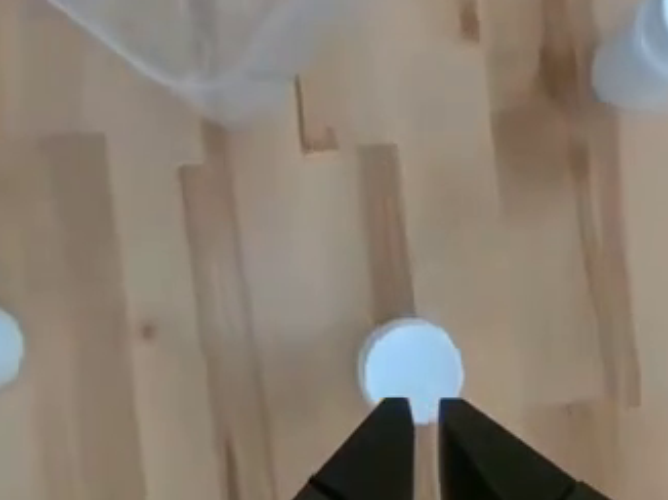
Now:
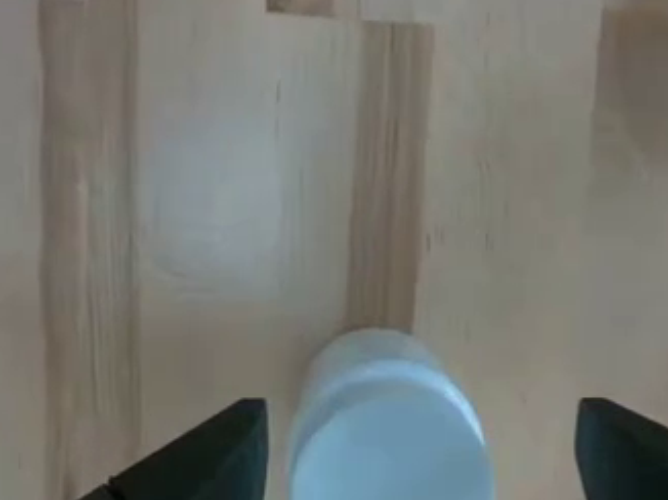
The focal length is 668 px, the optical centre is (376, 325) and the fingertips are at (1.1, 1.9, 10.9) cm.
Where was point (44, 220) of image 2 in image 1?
[195, 289]
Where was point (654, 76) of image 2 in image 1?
[528, 143]
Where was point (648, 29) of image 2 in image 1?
[520, 118]
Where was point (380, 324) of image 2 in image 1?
[397, 316]
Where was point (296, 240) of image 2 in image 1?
[339, 277]
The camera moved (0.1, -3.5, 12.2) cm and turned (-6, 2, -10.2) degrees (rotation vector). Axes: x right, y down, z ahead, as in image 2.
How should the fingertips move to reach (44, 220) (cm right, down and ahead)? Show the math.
Match in image 1: (195, 289)
Lens distortion: small
With the camera's turn undone = (195, 289) rotated by (6, -2, 10.2) degrees = (183, 183)
Shift in x = 183 − 44 = 139 px
Pixels from centre = 183 − 376 = -193 px
Depth = (focal length × move right − pixels from centre × move ahead) ÷ shift = (668 × 0.1 − (-193) × 12.2) ÷ 139 = (66.8 − (-2354.6)) ÷ 139 = 2421.4 ÷ 139 = 17.4 cm
Right of the camera = (x − centre x) × depth ÷ focal length = (44 − 376) × 17.4 ÷ 668 = -8.6 cm
Down from the camera = (y − centre y) × depth ÷ focal length = (220 − 325) × 17.4 ÷ 668 = -2.7 cm
Offset = (right, down, depth) − fingertips = (-8.6, -2.7, 17.4) − (1.1, 1.9, 10.9) = (-9.7, -4.6, 6.5) cm
Between the fingers? no
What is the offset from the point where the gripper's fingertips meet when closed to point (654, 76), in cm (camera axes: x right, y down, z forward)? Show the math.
Match in image 1: (528, 143)
Lens distortion: small
With the camera's turn undone = (528, 143) rotated by (6, -2, 10.2) degrees = (545, 97)
Shift in x = 545 − 654 = -109 px
Pixels from centre = 545 − 376 = 169 px
Depth = (focal length × move right − pixels from centre × move ahead) ÷ shift = (668 × 0.1 − 169 × 12.2) ÷ (-109) = (66.8 − 2061.8) ÷ (-109) = -1995 ÷ (-109) = 18.3 cm
Right of the camera = (x − centre x) × depth ÷ focal length = (654 − 376) × 18.3 ÷ 668 = 7.6 cm
Down from the camera = (y − centre y) × depth ÷ focal length = (76 − 325) × 18.3 ÷ 668 = -6.8 cm
Offset = (right, down, depth) − fingertips = (7.6, -6.8, 18.3) − (1.1, 1.9, 10.9) = (6.5, -8.7, 7.4) cm
Between the fingers? no
